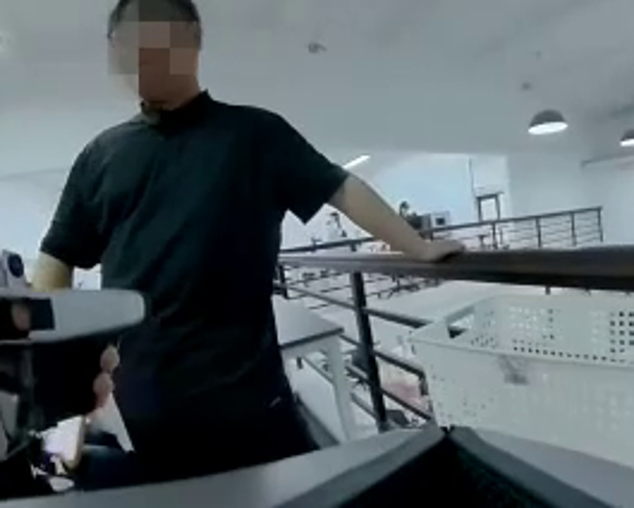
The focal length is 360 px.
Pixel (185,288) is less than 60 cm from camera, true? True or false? false
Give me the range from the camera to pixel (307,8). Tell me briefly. Its depth is about 360.9 cm.
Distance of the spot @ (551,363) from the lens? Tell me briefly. That's 30.0 cm.
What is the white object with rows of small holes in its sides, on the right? A plastic basket
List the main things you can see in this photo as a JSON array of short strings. ["person", "railing", "basket", "ceiling lamps", "white table"]
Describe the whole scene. A person in a dark short-sleeved shirt stands indoors with one hand resting on a dark railing, and their face is pixelated. A white perforated basket is on the right, and a white table stands behind the person. The room is bright, with white walls and lamps hanging from the ceiling.
